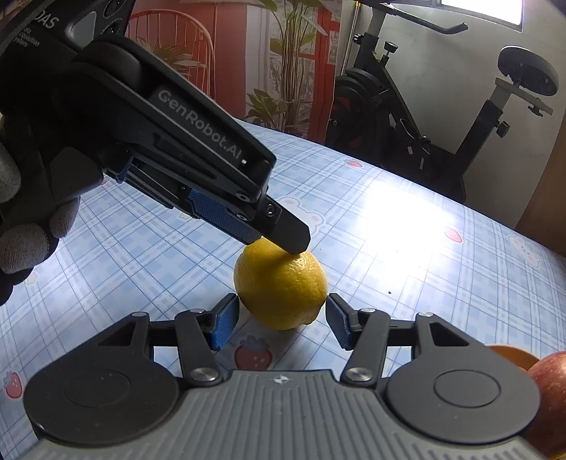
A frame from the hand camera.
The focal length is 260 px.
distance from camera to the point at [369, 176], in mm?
350 mm
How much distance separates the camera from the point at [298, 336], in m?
0.171 m
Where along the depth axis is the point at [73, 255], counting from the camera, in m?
0.208 m
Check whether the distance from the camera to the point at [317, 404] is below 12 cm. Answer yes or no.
yes
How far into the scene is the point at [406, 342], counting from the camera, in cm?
9.0 cm
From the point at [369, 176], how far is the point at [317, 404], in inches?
13.5 in
